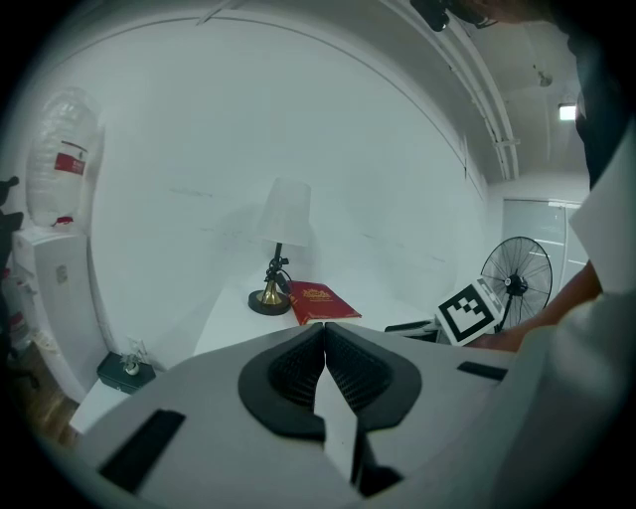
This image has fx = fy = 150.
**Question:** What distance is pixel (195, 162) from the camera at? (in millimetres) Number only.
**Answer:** 392

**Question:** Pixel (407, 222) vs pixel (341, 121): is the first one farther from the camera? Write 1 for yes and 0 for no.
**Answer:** 1

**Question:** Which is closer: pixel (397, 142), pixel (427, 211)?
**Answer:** pixel (397, 142)

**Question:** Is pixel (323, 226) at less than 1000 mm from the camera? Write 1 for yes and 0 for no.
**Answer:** 1

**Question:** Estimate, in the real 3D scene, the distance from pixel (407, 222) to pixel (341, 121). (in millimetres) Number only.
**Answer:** 653

